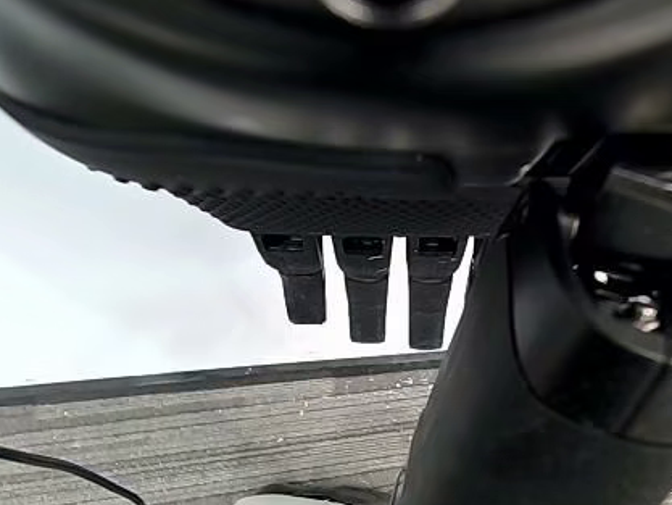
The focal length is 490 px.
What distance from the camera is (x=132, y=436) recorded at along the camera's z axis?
0.562 metres

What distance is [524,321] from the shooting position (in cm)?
6.2

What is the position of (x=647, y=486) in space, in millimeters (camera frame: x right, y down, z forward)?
(45, 34, 62)

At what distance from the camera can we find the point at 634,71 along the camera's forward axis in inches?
1.94

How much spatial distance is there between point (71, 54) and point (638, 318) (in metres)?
0.070

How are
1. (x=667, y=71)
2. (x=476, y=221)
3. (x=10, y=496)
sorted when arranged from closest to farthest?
(x=667, y=71) < (x=476, y=221) < (x=10, y=496)

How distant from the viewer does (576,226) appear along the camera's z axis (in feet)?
0.202

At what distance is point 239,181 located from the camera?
68mm

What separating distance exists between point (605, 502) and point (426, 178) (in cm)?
5.5

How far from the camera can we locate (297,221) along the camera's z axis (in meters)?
0.092

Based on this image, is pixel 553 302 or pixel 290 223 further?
pixel 290 223

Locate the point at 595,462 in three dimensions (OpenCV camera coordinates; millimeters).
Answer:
(36, 29, 61)

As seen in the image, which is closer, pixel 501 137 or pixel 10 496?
pixel 501 137

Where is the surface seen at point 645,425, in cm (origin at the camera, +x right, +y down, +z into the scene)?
(4.0, 2.2, 5.6)

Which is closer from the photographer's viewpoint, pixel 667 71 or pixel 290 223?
pixel 667 71

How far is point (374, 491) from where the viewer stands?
1.785 feet

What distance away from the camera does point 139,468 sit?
0.550 m

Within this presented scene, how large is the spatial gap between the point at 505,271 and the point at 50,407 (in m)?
0.626

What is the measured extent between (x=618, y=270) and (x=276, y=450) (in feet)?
1.829

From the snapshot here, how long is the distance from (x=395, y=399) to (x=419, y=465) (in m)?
0.505

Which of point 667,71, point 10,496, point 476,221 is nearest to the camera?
point 667,71

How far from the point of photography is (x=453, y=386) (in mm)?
77

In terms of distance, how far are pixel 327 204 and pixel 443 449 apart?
47mm
